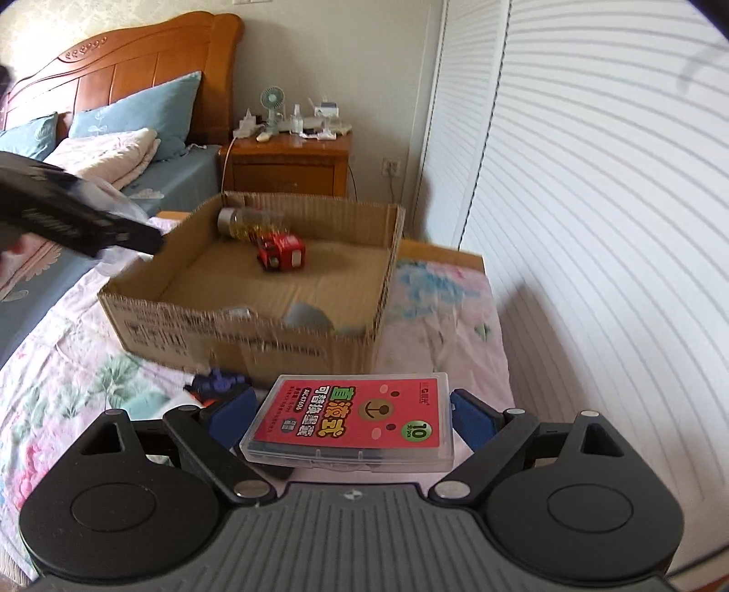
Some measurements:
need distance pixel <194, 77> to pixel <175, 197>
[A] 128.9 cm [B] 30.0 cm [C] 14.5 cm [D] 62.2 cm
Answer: D
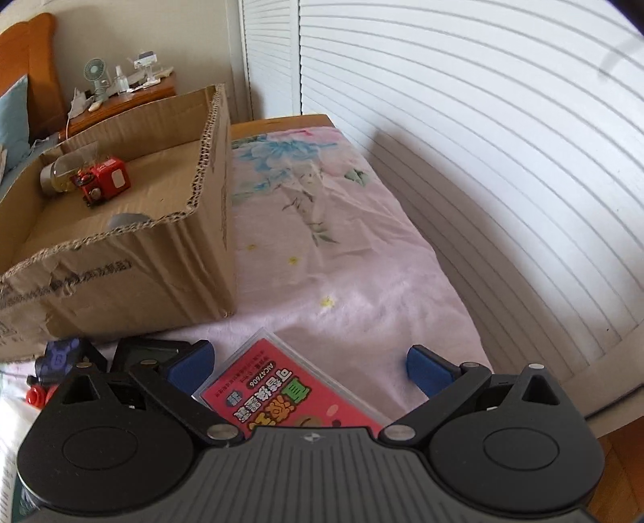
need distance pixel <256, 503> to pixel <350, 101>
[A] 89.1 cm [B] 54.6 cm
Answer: B
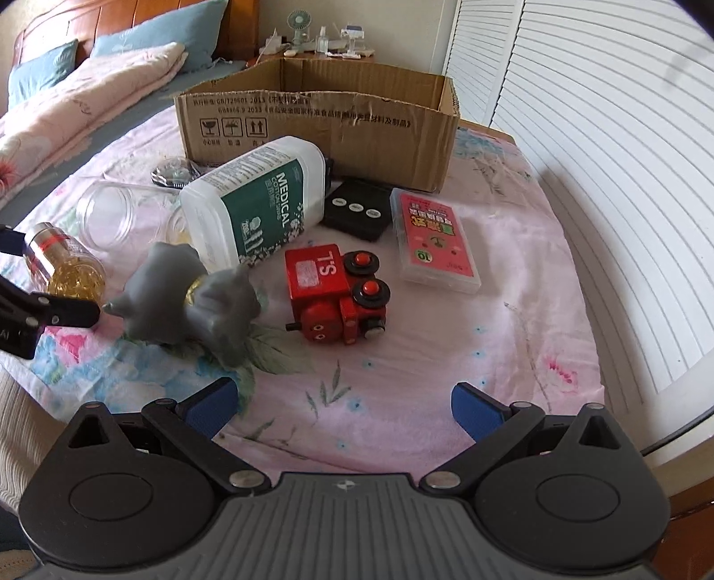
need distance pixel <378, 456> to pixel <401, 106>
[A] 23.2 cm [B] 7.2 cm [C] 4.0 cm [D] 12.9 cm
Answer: A
